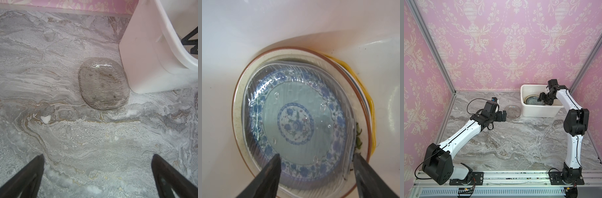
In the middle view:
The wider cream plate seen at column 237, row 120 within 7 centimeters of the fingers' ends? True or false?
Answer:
False.
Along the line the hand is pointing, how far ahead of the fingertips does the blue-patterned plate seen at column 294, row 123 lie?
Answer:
Estimated 5.8 centimeters.
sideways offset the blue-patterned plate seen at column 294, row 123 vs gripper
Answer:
I'd say 2.8 centimeters to the left.
